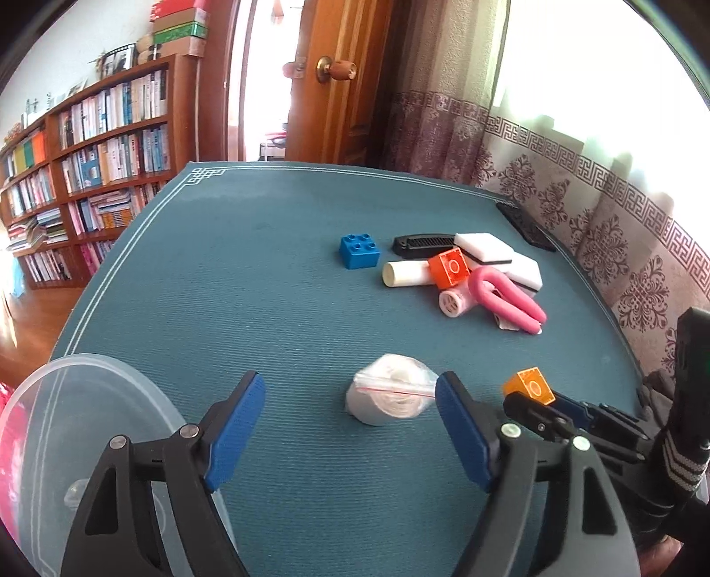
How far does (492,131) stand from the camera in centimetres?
48.3

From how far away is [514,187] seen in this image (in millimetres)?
565

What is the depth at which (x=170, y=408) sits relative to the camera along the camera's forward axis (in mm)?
117

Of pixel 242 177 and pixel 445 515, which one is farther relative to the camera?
pixel 242 177

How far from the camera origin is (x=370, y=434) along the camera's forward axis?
15.9 cm

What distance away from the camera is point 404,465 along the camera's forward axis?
5.77 inches

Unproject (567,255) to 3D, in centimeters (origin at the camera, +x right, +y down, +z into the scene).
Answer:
(43.5, -9.6, 40.9)

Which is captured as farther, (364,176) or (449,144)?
(449,144)

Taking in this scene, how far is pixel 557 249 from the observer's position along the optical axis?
0.421 m

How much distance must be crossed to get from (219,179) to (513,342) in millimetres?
494

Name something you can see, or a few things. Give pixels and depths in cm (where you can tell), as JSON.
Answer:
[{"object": "bagged roll", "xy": [388, 391], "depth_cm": 14.0}, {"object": "clear container", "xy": [67, 391]}]

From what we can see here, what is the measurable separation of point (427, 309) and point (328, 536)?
8.06 inches

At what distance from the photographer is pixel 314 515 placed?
118mm

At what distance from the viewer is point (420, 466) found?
147 mm

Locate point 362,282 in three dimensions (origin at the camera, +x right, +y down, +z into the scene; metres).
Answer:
(0.012, -0.020, 0.261)

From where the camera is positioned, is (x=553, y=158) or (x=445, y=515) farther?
(x=553, y=158)

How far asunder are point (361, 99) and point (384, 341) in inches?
32.13

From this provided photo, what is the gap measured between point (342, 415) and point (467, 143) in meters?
0.679
